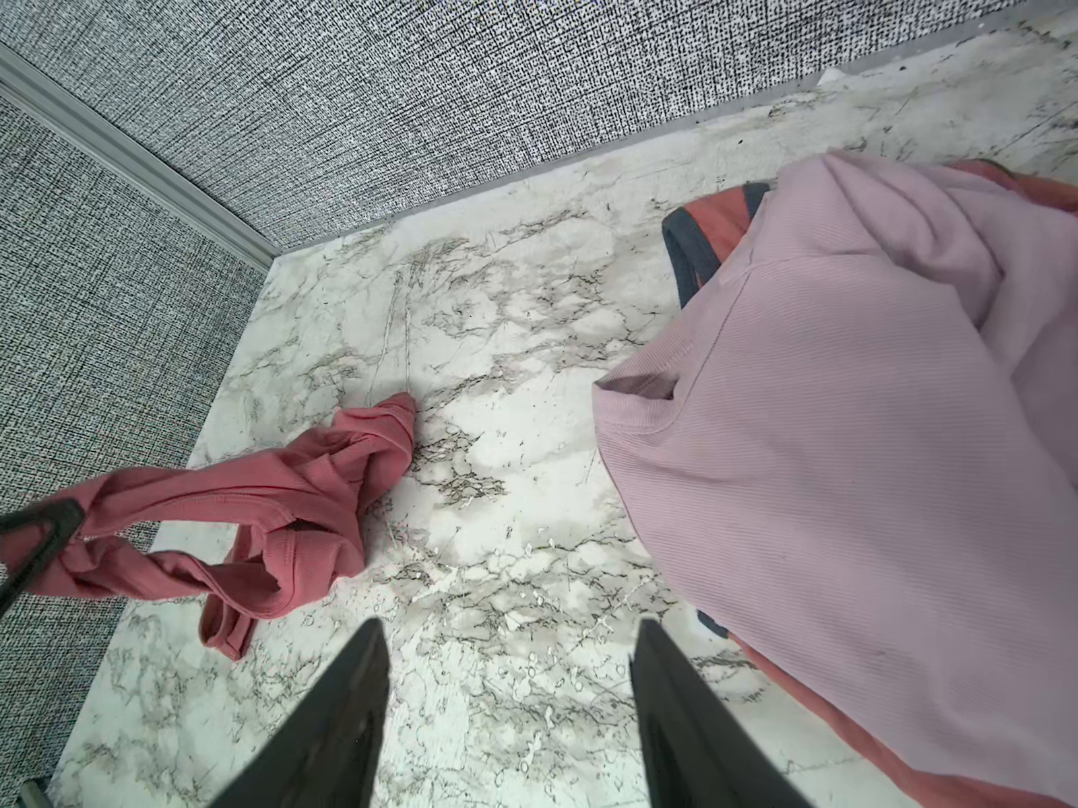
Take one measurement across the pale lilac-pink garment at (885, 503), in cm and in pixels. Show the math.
Physical size ~ 23.8 cm
Endpoints: (885, 159), (885, 743)
Size in the image = 743 - 159 = 584 px
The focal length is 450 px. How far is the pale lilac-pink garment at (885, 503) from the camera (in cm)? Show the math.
Distance = focal length * physical size / size in the image = 450 * 23.8 / 584 = 18.3 cm
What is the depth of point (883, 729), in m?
0.17
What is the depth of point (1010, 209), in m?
0.18
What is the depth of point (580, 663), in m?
0.28
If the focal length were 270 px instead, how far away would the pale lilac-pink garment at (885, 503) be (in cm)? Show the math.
Distance = focal length * physical size / size in the image = 270 * 23.8 / 584 = 11.0 cm
